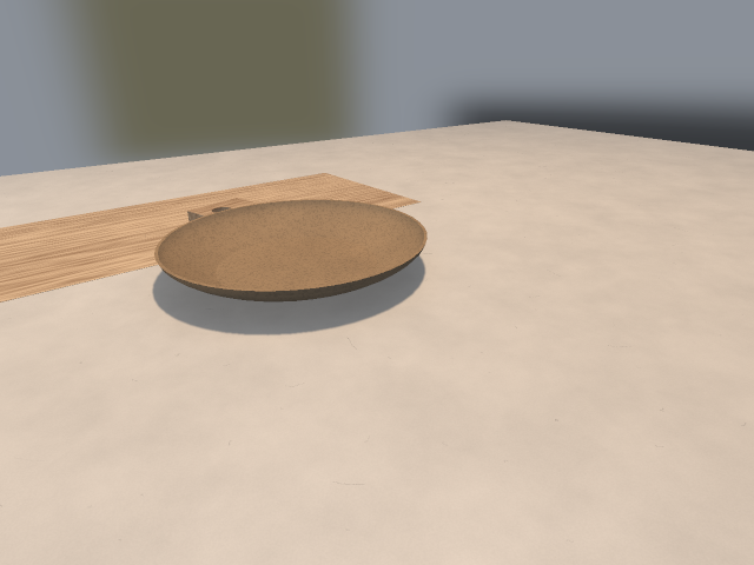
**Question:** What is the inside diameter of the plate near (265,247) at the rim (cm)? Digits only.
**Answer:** 22

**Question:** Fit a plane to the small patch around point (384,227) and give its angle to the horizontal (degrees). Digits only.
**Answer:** 32

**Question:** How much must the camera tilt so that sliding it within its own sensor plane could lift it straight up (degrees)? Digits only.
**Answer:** 25

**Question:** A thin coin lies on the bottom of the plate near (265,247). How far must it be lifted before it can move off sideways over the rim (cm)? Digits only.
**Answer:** 3

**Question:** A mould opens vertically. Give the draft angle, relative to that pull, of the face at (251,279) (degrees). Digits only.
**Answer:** 90

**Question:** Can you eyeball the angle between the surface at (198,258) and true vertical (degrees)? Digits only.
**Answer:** 64

